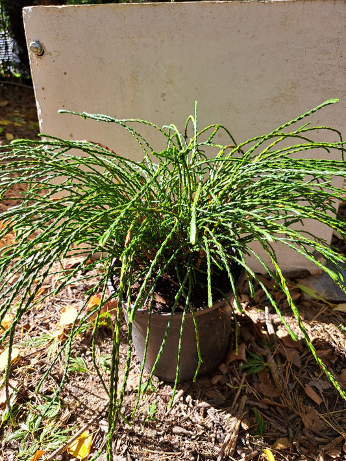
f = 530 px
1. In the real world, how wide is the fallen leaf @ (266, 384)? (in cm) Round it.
3 centimetres.
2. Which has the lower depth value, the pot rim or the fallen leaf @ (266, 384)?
The pot rim.
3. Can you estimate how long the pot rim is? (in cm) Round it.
19 centimetres.
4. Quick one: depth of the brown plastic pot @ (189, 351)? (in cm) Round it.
92 centimetres.
